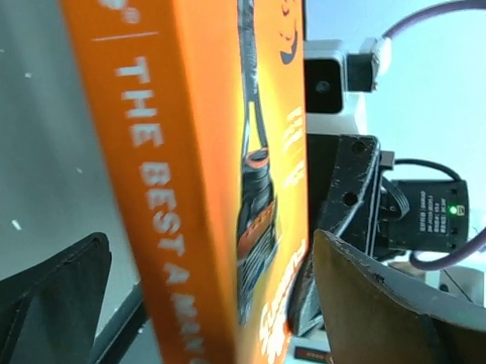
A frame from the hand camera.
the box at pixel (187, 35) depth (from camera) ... 7 cm
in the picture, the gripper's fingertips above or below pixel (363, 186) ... below
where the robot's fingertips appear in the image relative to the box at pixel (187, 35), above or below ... below
